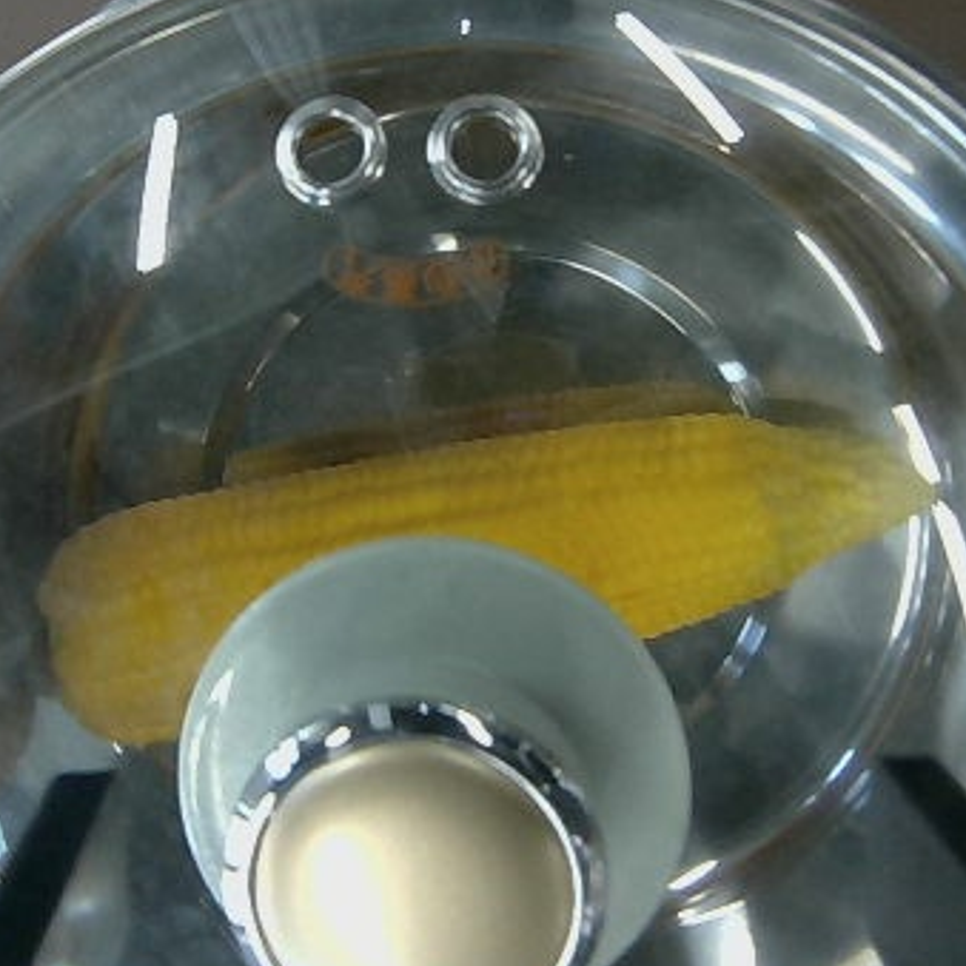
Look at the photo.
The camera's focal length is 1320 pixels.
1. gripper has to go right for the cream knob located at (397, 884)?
No.
